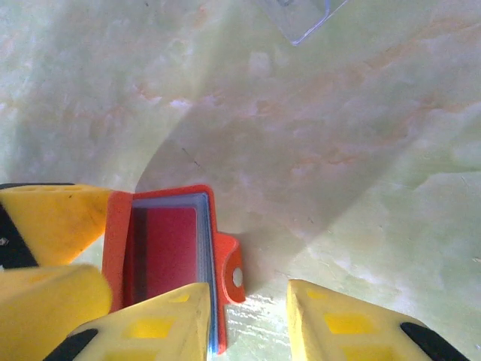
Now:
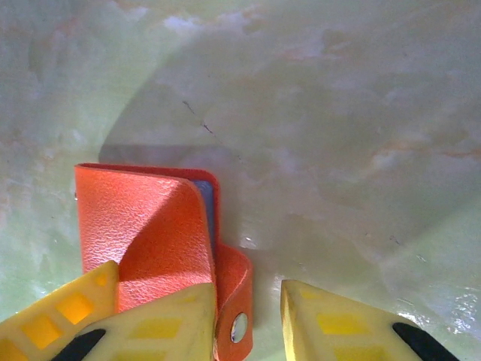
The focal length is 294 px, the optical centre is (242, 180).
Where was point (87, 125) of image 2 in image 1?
[123, 169]
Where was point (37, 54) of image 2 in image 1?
[95, 129]
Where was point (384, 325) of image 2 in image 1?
on the gripper
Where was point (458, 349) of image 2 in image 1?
[358, 291]
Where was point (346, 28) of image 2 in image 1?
[268, 99]
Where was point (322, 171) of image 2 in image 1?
[263, 182]
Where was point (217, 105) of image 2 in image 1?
[202, 149]
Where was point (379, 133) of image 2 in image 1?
[293, 155]
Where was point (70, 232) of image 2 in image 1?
hidden
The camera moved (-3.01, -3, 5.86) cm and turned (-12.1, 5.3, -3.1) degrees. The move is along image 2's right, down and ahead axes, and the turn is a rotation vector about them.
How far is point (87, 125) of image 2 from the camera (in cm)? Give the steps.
In image 1: (123, 169)
Lens distortion: small
Corrected for the turn = (123, 169) rotated by (12.1, -5.3, 3.1) degrees = (88, 96)
Shift in y = 96 − 125 = -29 px
Pixels from centre = 96 − 180 = -84 px
Depth = (focal length × move down − pixels from centre × move ahead) / shift = (294 × (-3) − (-84) × 5.86) / (-29) = (-882 − (-492.24)) / (-29) = -389.76 / (-29) = 13.4 cm
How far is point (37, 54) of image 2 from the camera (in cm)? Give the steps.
In image 1: (95, 129)
Lens distortion: small
Corrected for the turn = (95, 129) rotated by (12.1, -5.3, 3.1) degrees = (53, 47)
Shift in x = 53 − 37 = 16 px
Pixels from centre = 53 − 242 = -189 px
Depth = (focal length × move right − pixels from centre × move ahead) / shift = (294 × (-3.01) − (-189) × 5.86) / 16 = (-884.94 − (-1107.54)) / 16 = 222.6 / 16 = 13.9 cm
